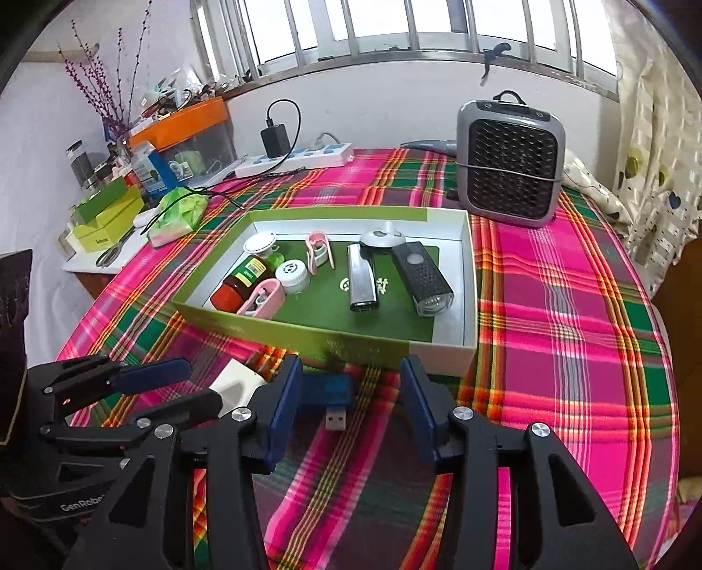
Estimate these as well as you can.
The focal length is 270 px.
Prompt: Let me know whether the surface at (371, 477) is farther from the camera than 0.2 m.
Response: no

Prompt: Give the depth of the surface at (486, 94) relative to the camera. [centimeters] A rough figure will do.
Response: 42 cm

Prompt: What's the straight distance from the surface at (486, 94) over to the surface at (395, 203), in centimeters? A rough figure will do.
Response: 43 cm

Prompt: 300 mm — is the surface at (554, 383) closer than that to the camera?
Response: yes

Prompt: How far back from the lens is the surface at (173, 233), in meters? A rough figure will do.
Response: 0.35 m

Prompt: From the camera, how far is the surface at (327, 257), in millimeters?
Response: 247 mm

